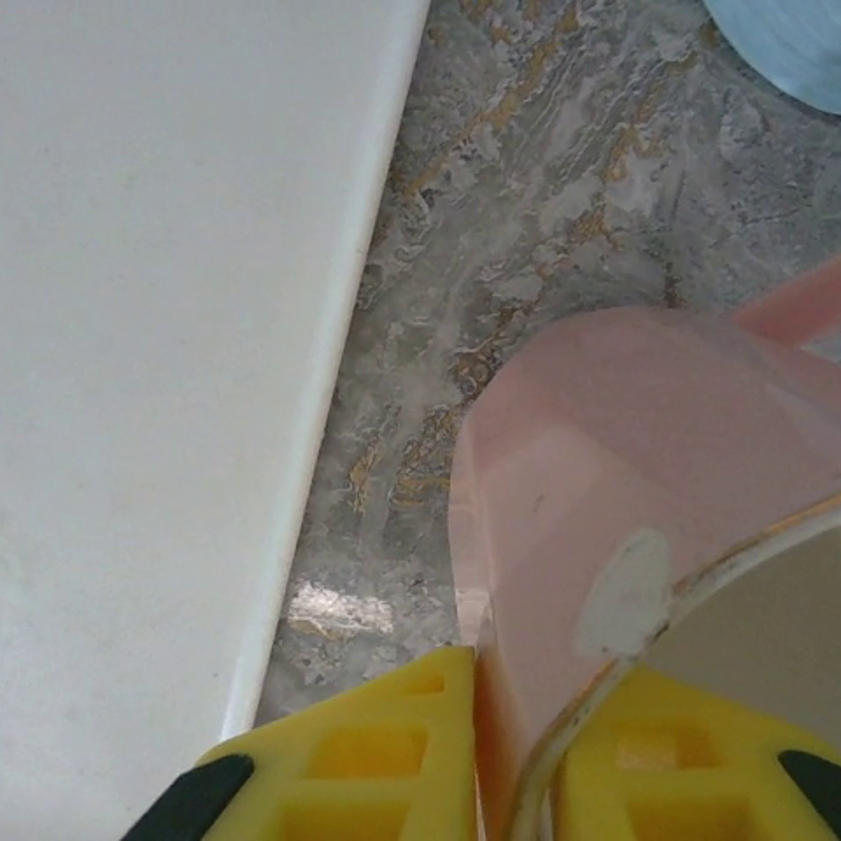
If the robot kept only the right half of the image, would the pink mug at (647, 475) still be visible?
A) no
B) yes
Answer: B) yes
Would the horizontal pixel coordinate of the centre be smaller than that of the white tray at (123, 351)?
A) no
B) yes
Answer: A) no
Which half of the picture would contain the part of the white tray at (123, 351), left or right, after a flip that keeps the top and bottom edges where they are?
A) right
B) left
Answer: A) right
